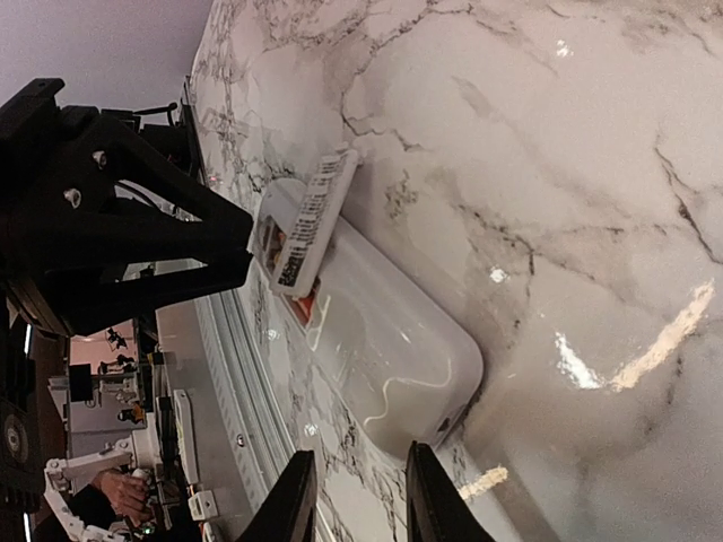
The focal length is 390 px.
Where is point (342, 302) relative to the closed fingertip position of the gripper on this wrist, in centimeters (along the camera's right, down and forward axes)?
(-0.5, -4.1, 2.2)

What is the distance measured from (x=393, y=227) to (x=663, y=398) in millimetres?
95

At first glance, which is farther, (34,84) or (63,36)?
(63,36)

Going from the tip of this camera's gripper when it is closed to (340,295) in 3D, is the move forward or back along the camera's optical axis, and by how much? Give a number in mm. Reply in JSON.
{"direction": "forward", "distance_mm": 24}

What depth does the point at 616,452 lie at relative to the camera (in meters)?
0.06

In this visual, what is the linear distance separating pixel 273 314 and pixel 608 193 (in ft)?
0.60

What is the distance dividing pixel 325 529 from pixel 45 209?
0.19 metres

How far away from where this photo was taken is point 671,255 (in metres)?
0.06

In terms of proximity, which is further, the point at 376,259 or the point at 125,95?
the point at 125,95

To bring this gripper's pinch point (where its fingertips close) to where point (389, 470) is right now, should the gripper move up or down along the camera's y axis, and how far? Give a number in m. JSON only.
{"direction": "down", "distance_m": 0.023}

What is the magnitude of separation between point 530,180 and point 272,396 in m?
0.19

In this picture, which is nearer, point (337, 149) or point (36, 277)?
point (36, 277)

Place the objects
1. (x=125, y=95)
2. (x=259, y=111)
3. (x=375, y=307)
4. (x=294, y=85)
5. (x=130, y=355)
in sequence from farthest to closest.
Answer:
(x=130, y=355) > (x=125, y=95) > (x=259, y=111) > (x=294, y=85) > (x=375, y=307)

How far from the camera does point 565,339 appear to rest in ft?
0.26

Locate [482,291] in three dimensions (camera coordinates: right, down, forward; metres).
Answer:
(0.034, 0.006, 0.099)

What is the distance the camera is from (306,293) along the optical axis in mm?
124

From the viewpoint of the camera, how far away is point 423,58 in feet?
0.38

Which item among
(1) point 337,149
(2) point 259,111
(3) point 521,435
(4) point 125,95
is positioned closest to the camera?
(3) point 521,435

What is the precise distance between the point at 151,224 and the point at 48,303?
0.178ft

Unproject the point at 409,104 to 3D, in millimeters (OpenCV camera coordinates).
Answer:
(19, -55, 122)

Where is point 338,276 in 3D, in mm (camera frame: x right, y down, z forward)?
(-4, 2, 121)

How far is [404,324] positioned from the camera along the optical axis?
10.0cm

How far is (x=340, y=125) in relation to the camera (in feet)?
0.52

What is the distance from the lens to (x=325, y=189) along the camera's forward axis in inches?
5.47

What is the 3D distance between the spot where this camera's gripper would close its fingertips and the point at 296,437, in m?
0.11

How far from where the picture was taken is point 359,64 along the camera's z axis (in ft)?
0.48
